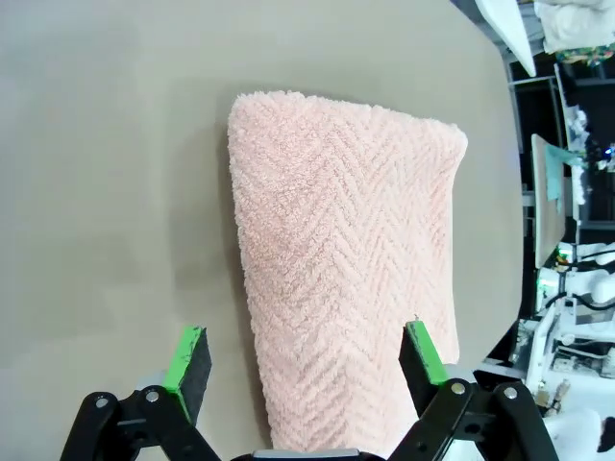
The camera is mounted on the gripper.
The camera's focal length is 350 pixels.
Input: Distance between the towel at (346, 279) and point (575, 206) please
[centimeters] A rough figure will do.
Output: 398 cm
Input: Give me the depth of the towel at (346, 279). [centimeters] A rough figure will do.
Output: 18 cm
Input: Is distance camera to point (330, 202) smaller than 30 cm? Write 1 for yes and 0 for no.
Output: 1
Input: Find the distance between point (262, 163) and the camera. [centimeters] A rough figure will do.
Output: 16 cm
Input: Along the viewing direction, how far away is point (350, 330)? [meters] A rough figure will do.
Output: 0.19 m
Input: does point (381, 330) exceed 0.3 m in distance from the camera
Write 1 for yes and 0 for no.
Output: 0
